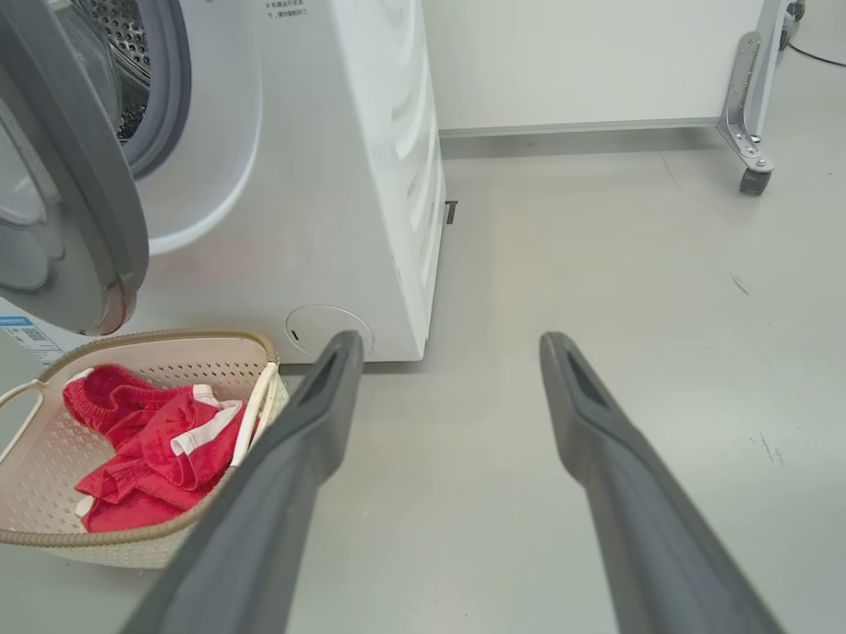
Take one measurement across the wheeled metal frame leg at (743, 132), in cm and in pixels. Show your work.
Physical size: about 24.9 cm
Opposite edges: (737, 54), (749, 193)
Apparent size = sqrt((749 - 737)^2 + (193 - 54)^2) = 140 px
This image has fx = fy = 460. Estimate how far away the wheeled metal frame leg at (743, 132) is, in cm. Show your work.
Distance = focal length * physical size / apparent size = 460 * 24.9 / 140 = 81.8 cm
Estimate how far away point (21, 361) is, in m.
0.719
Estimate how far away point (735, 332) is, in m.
0.588
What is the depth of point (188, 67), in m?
0.357
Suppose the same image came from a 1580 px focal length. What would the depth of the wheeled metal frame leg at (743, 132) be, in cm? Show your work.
Distance = focal length * physical size / apparent size = 1580 * 24.9 / 140 = 281.0 cm
